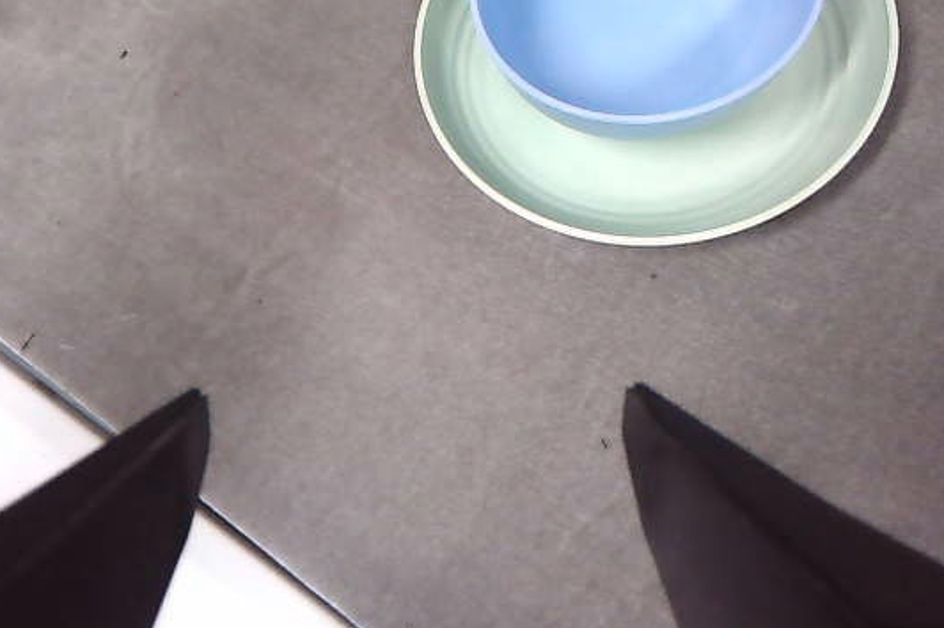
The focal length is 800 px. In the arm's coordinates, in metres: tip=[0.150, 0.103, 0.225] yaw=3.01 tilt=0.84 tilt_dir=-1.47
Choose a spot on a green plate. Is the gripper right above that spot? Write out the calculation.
Green plate: pixel (714, 180)
Spot straight below the gripper: (547, 522)
Gap right in the picture: about 0.080 m
Gap up in the picture: about 0.136 m
Picture right, in the arm's axes = (cos(yaw), sin(yaw)) = (cos(3.01), sin(3.01)) = (-0.991, 0.131)
Picture up, in the arm's axes = (-sin(yaw), cos(yaw)) = (-0.131, -0.991)
Move = gap right * picture right + gap up * picture up = 0.080 * (-0.991, 0.131) + 0.136 * (-0.131, -0.991) = (-0.097, -0.124) m
Target = tip + move = (0.150, 0.103) + (-0.097, -0.124) = (0.053, -0.021) m
Distance to move = sqrt((-0.097)^2 + (-0.124)^2) = 0.157 m
Lined up (within 0.02 m)? 0.157 >= 0.02, so no
